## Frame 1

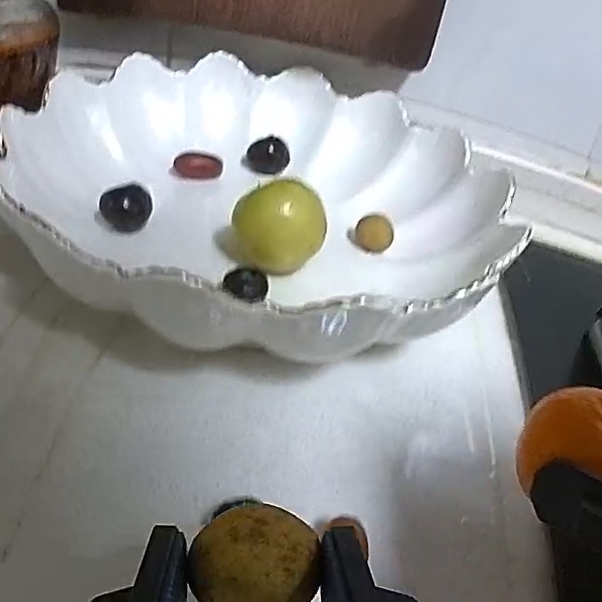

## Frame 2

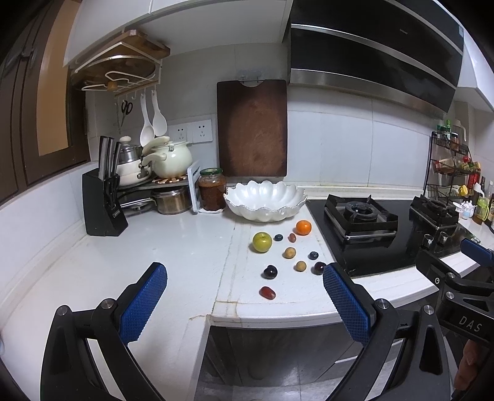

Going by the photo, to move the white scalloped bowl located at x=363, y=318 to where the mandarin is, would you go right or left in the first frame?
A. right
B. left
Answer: A. right
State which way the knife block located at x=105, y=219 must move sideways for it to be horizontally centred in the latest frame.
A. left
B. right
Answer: B. right
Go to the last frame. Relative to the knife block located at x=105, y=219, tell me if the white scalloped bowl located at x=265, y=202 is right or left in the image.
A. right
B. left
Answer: A. right
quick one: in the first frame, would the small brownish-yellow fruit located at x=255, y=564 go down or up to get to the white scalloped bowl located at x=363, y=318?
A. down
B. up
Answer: B. up
